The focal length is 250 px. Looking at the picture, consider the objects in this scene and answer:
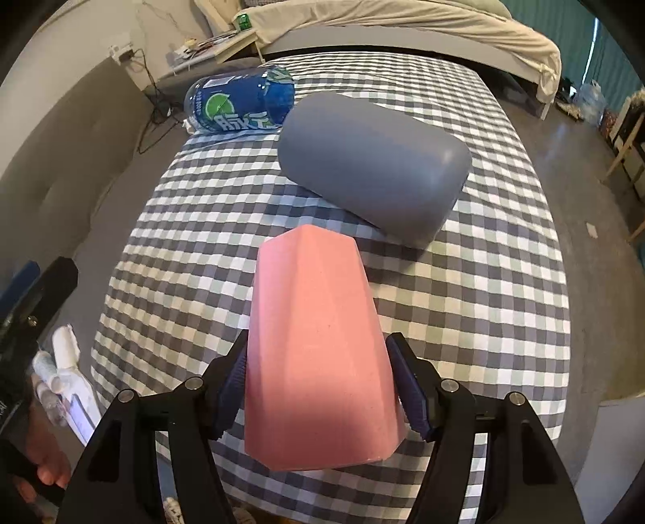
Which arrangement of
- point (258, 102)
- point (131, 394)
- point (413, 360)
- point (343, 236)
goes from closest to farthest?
point (131, 394), point (413, 360), point (343, 236), point (258, 102)

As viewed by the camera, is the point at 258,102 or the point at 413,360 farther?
the point at 258,102

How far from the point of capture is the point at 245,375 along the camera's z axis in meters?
0.087

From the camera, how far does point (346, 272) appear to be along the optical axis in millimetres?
99

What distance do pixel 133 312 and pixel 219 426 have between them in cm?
16.5

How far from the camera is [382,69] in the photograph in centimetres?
26.6

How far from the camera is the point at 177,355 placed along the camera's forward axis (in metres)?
0.144

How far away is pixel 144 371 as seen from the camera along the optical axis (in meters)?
0.142

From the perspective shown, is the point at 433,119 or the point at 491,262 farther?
the point at 433,119

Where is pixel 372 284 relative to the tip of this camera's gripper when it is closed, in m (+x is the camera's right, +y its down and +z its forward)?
(0.029, -0.028, 0.016)

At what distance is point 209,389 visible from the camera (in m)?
0.069

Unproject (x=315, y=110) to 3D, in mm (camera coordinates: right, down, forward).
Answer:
(-3, -90, 119)

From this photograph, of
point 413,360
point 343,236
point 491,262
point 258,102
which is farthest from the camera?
point 258,102

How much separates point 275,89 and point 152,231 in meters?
0.179

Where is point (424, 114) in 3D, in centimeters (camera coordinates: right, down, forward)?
(10.6, -16.2, 20.6)

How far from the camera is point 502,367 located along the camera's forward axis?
11.1 cm

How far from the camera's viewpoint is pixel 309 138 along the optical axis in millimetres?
123

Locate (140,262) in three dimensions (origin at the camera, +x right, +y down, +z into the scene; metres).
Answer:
(-0.165, -0.008, 0.183)

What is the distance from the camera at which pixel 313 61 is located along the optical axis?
307 mm

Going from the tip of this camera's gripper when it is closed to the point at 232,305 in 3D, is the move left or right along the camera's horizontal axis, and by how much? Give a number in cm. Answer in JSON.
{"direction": "left", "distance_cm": 5.9}

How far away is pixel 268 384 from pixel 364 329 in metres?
0.039

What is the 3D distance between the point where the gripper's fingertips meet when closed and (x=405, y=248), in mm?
76

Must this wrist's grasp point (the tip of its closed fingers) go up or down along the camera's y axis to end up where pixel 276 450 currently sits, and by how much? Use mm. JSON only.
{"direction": "down", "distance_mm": 21}

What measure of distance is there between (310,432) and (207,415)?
0.107 ft

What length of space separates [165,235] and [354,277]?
0.595 ft

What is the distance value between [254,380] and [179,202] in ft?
0.646

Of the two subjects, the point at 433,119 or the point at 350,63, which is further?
the point at 350,63
